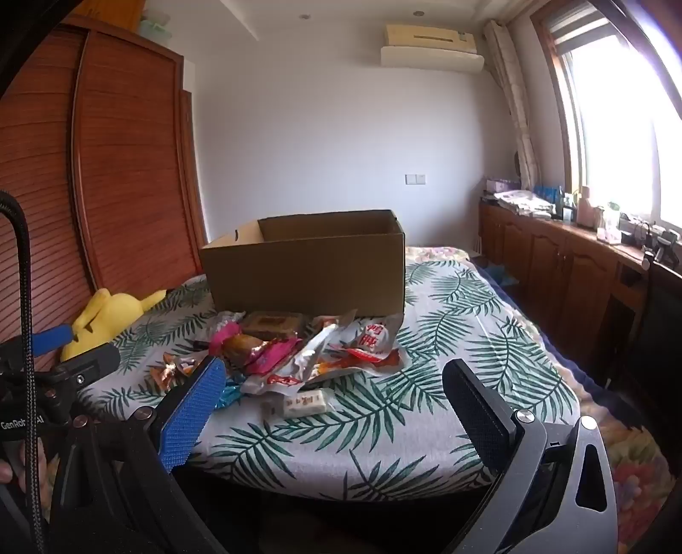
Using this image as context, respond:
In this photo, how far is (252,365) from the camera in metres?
0.259

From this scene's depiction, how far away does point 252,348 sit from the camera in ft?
0.923

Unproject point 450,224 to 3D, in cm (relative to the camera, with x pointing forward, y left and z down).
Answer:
(210.4, -101.6, -50.9)

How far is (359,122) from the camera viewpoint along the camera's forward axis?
1.843 metres

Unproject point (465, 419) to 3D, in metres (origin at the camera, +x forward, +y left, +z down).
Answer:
(0.079, -0.049, 0.051)

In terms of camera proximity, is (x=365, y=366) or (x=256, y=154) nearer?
(x=365, y=366)

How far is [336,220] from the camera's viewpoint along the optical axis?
552 millimetres

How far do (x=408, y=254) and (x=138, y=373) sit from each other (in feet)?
4.467

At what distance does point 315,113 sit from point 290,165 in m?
0.493

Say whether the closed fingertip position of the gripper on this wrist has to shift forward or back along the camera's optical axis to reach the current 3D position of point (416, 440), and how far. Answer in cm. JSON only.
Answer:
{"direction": "forward", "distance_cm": 5.3}

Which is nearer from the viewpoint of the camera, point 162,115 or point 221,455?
point 221,455

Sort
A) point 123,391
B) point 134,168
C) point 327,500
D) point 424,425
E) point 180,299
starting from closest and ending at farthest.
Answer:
point 327,500 < point 424,425 < point 123,391 < point 180,299 < point 134,168

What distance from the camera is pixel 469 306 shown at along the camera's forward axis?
14.63 inches

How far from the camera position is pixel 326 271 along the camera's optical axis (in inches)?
13.88

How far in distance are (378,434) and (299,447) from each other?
0.068m

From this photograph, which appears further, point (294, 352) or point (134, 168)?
point (134, 168)

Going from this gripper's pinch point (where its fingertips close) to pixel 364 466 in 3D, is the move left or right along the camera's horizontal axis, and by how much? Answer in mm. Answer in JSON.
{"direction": "right", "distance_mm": 22}

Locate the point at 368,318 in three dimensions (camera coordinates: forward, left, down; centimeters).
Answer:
(37.5, -4.9, 5.1)

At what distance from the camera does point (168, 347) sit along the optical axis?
33.4 cm

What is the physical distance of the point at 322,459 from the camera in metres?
0.176

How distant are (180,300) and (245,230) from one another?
0.677 feet

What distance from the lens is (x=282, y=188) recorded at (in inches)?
83.07

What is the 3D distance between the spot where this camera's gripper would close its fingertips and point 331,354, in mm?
166

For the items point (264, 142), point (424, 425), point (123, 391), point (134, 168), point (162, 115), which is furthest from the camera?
point (264, 142)

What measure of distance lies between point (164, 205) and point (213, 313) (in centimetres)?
97.5

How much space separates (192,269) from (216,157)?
51.62 inches

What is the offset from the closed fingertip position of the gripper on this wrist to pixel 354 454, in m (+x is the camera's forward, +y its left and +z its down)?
(0.049, -0.015, 0.102)
